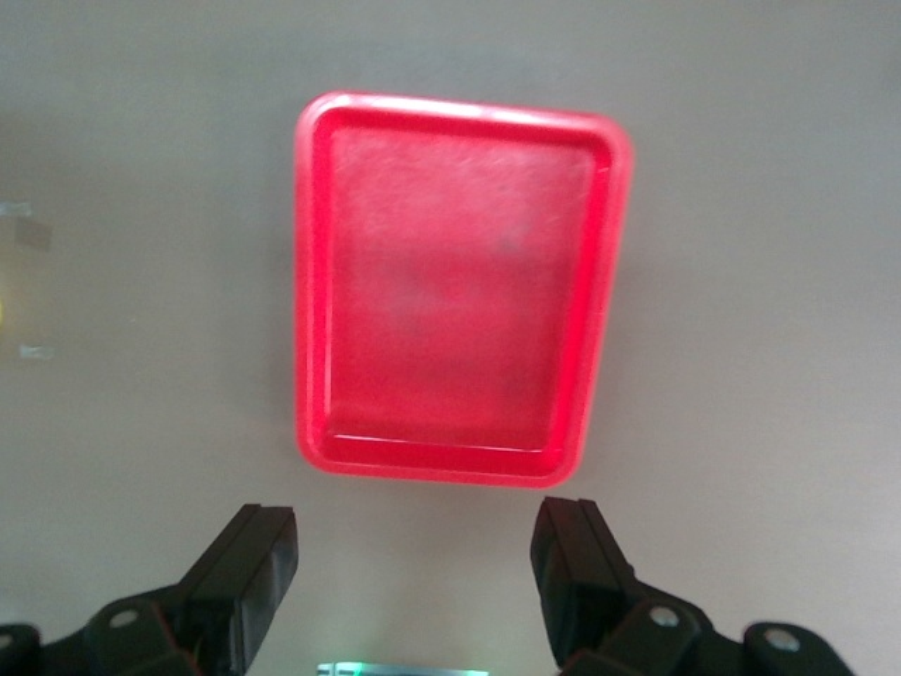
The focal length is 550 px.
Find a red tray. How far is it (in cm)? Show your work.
Pixel: (458, 224)
Endpoints: (432, 480), (468, 103)
Size in pixels = √((468 - 432)² + (480 - 103)²) = 379 px
Real size ≈ 33.1 cm
Depth = focal length × real size / size in pixels = 550 × 33.1 / 379 = 48.0 cm
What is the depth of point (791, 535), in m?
0.564
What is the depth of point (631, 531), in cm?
56.3
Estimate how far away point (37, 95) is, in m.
0.438
